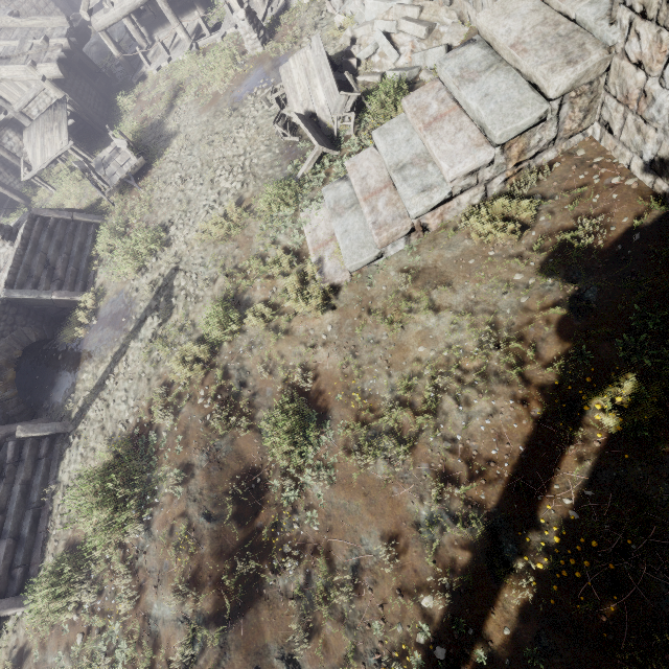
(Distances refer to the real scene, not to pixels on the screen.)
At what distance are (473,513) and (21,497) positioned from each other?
9.90 m

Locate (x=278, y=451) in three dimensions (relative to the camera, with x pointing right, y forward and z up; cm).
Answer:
(-107, 639, -223)

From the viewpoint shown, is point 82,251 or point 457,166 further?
point 82,251

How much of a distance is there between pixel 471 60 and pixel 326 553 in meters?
8.44

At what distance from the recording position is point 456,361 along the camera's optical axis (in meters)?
5.30

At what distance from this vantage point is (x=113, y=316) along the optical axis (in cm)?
991

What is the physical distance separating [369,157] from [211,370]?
18.7 ft

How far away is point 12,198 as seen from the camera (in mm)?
18281

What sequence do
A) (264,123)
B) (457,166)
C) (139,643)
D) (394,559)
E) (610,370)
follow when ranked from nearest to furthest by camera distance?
(610,370), (394,559), (457,166), (139,643), (264,123)

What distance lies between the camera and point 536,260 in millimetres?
5012

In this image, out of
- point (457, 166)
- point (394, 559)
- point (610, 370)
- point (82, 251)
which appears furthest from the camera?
point (82, 251)

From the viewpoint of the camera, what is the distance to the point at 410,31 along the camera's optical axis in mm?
8109

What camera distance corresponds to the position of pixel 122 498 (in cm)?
696

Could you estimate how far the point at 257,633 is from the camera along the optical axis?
5211 mm

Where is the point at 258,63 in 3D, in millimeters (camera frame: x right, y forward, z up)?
(-2774, 12242, 9928)

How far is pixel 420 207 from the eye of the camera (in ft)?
18.6

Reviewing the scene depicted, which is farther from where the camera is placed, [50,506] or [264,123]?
[264,123]

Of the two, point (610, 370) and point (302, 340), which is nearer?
point (610, 370)

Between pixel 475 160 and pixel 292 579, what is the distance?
7262mm

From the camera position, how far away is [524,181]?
5.53 m

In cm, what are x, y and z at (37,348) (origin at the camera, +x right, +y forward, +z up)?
(-990, 1113, -47)

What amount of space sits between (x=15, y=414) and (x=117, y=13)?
17.6 meters

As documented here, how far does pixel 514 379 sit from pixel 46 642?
9859 mm
